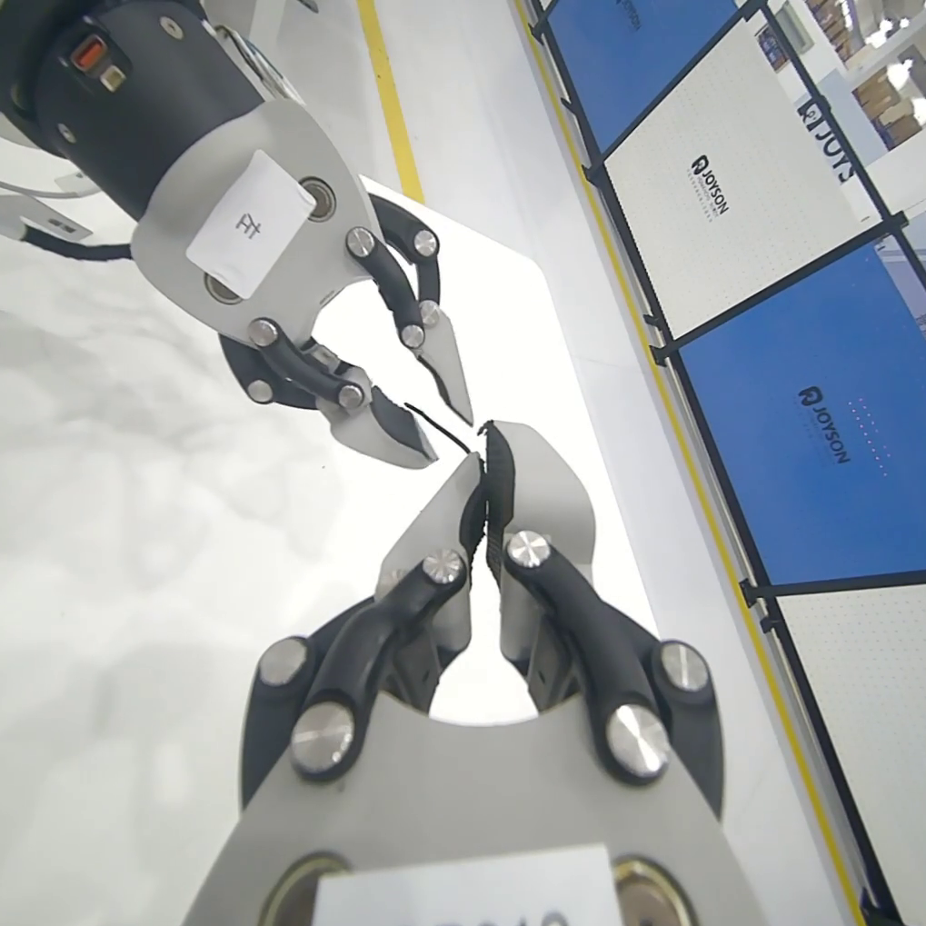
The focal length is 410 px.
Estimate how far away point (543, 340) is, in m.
0.575
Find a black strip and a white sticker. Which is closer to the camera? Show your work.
Black strip: pixel (872, 234), depth ≈ 176.8 cm
White sticker: pixel (263, 211), depth ≈ 12.3 cm
Comparison: 12.3 < 176.8
Answer: white sticker
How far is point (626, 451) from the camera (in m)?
1.860
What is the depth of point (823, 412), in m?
1.900
